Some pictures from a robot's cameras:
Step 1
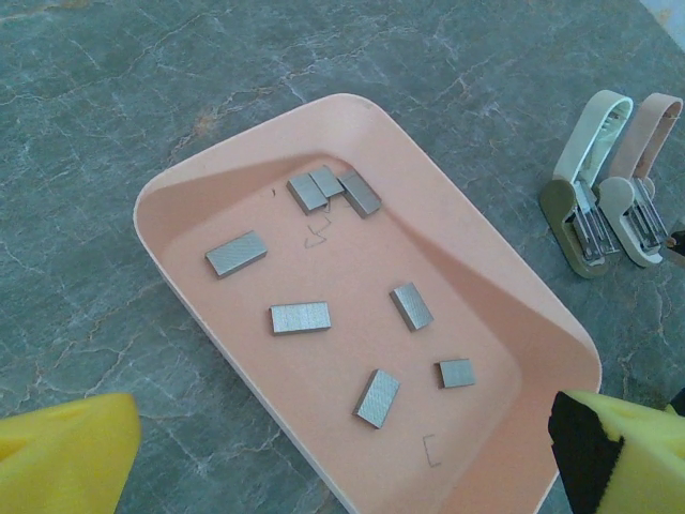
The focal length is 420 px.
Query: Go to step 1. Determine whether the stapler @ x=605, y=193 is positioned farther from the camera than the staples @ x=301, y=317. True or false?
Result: true
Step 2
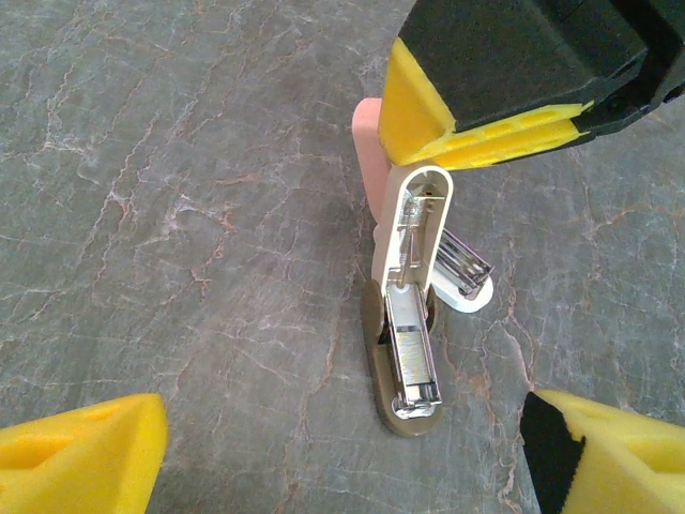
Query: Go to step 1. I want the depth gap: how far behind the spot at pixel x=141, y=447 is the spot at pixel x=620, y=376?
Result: ~9.1 cm
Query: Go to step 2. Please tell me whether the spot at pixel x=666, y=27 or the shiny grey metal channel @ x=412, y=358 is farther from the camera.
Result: the shiny grey metal channel @ x=412, y=358
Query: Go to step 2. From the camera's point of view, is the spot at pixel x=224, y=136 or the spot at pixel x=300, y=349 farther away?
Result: the spot at pixel x=224, y=136
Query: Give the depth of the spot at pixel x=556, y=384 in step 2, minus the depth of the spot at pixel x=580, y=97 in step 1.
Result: -16.0 cm
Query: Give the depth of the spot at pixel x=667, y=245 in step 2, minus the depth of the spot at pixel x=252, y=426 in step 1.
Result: 9.7 cm
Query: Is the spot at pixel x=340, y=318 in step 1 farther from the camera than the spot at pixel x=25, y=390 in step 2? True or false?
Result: true
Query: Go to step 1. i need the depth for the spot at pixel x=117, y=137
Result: ~20.3 cm
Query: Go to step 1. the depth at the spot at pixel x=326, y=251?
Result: ~21.3 cm
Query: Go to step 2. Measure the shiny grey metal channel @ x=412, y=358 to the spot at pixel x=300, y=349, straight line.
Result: ~4.9 cm
